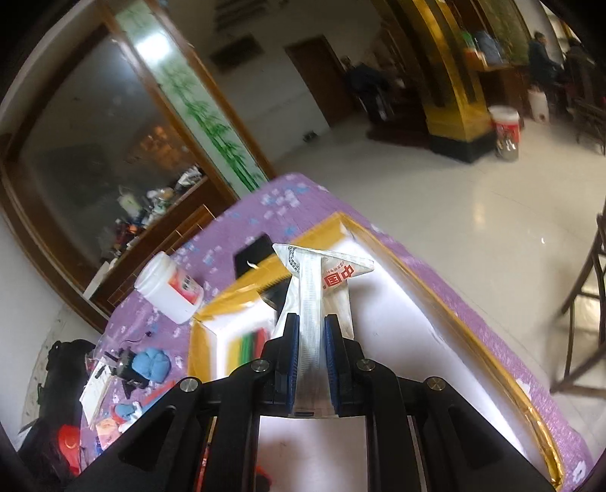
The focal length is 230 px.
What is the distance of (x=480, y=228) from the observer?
1056 mm

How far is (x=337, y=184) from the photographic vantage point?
2236 mm

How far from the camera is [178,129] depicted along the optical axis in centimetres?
87.9

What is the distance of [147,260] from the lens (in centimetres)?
108.1

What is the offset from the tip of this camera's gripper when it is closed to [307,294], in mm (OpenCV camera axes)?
(-2, -19, -12)

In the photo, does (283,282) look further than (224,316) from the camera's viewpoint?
No

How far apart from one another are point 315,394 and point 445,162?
6.955 feet

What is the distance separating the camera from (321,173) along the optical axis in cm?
261.4

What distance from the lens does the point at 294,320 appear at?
4.17 inches

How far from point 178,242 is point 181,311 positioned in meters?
0.93

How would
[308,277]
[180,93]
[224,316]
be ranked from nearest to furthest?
[308,277] < [224,316] < [180,93]

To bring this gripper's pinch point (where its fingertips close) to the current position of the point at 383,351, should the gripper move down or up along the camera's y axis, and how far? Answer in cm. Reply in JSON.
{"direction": "down", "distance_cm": 3.5}

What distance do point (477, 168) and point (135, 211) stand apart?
242.7 centimetres

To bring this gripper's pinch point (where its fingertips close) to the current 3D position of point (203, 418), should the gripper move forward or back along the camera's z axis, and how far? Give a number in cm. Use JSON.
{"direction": "back", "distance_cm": 7.0}

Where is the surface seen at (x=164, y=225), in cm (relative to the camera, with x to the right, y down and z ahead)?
(-75.7, -18.3, 104.4)

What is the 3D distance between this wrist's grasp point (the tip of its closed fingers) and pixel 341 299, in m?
0.03

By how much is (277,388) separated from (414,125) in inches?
107.45

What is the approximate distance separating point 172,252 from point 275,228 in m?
0.98

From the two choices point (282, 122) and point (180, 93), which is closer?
point (180, 93)

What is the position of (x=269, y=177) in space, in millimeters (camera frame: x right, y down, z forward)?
(-214, -454, 1202)

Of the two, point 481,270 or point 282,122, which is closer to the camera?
point 481,270

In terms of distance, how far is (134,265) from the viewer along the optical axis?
106.1 centimetres

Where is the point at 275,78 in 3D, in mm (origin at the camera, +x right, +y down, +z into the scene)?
(-616, -3413, 3353)

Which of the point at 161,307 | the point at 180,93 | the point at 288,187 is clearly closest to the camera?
the point at 161,307

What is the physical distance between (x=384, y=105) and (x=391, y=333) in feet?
10.62

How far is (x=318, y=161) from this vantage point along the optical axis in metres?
3.01

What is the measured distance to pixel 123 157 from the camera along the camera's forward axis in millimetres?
918
